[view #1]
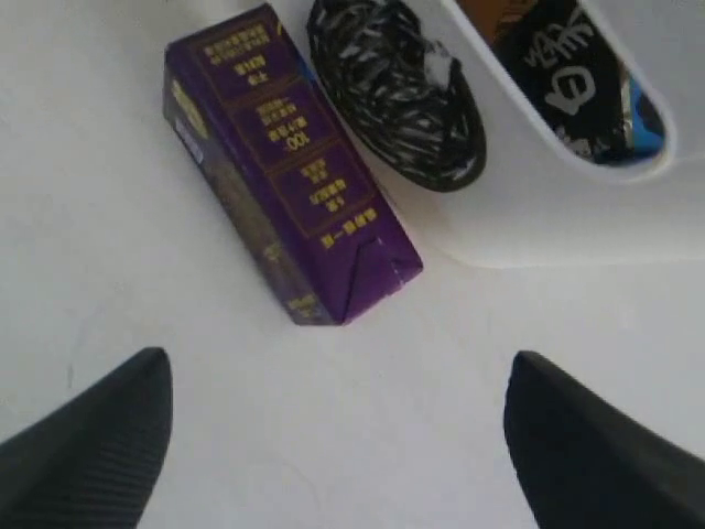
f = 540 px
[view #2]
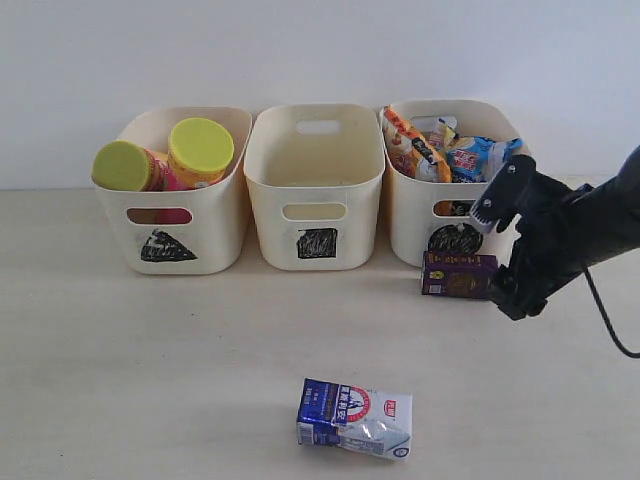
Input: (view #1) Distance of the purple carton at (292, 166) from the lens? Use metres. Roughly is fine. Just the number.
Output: 0.15
